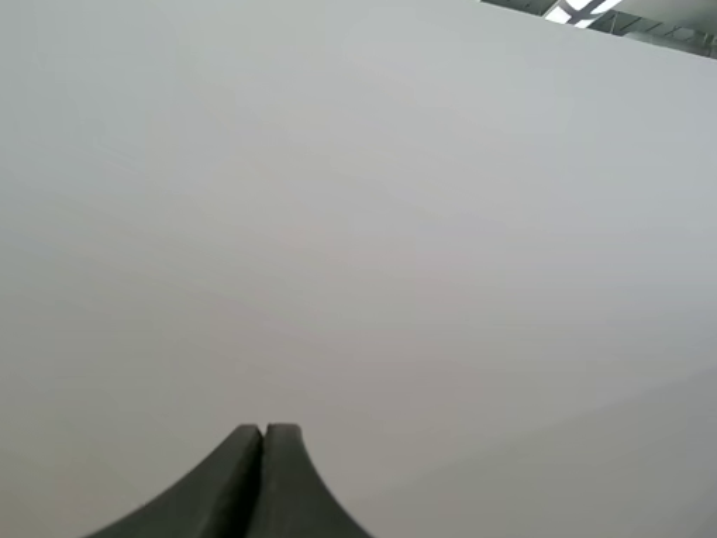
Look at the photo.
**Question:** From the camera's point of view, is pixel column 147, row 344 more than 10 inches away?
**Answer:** yes

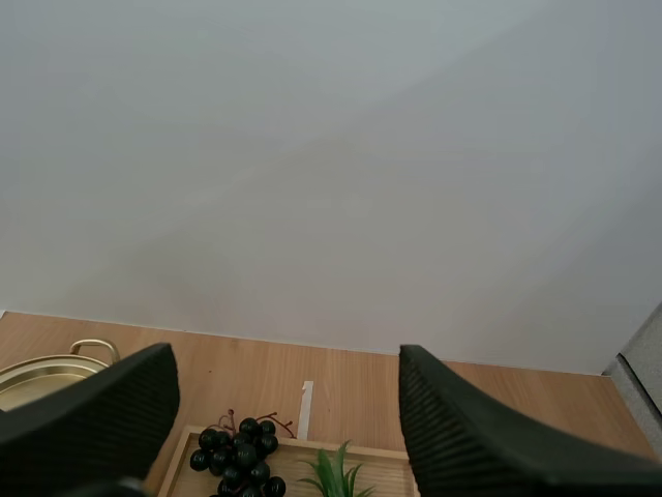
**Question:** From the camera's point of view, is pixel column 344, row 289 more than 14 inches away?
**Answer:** yes

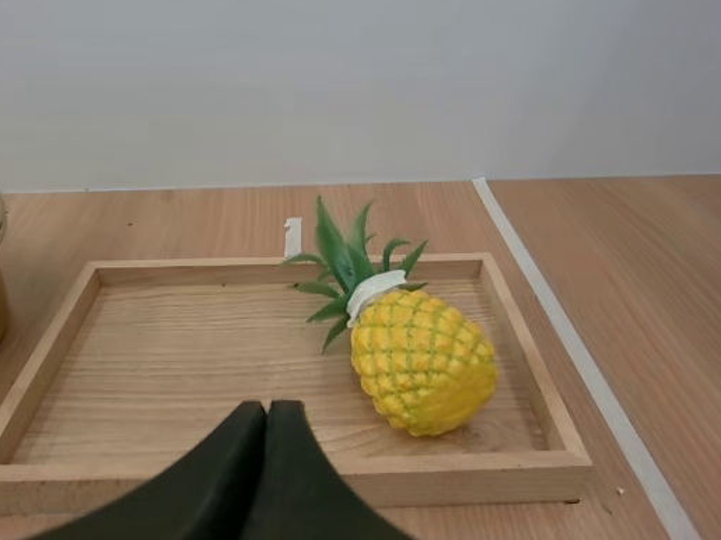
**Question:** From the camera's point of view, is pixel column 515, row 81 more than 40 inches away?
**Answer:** no

